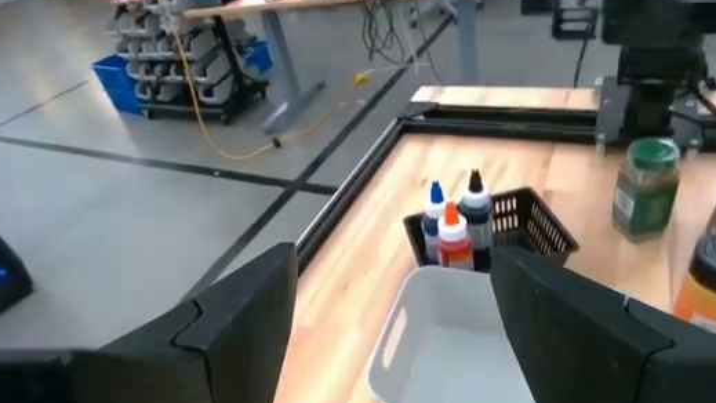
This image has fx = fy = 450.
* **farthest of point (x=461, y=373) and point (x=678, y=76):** point (x=678, y=76)
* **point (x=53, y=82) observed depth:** 435 centimetres
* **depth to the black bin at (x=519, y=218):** 53 centimetres
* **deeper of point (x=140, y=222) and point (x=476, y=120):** point (x=140, y=222)
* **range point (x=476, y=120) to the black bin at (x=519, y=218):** 26 centimetres
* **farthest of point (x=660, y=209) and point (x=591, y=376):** point (x=660, y=209)
